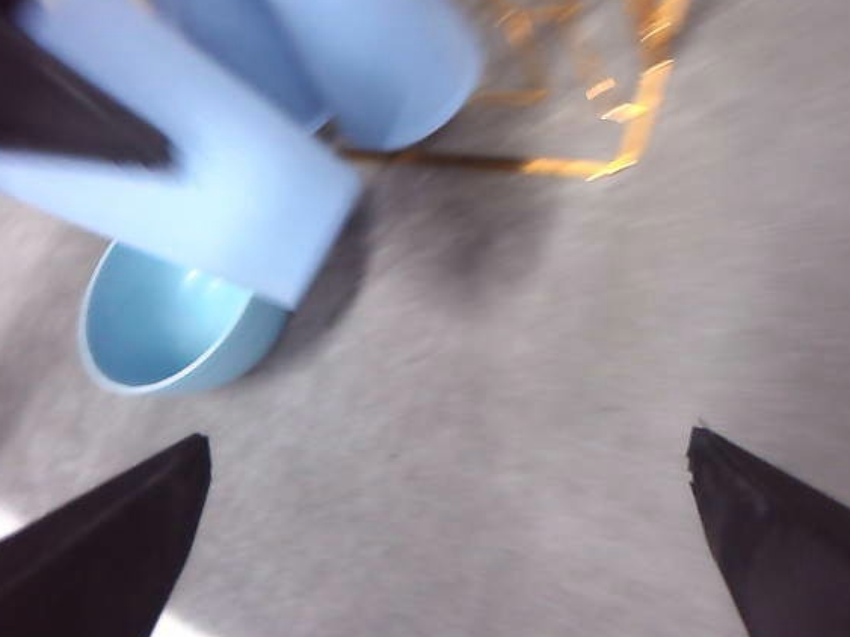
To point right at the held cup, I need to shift 6.7 cm left and 3.8 cm up.
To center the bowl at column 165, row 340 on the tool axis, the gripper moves 16.1 cm left and 9.4 cm down.
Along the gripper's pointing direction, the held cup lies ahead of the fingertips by 6.5 cm.
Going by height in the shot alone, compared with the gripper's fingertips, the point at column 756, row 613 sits lower.
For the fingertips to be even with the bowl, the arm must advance 24.6 cm.
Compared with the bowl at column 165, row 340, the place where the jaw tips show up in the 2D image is lower.
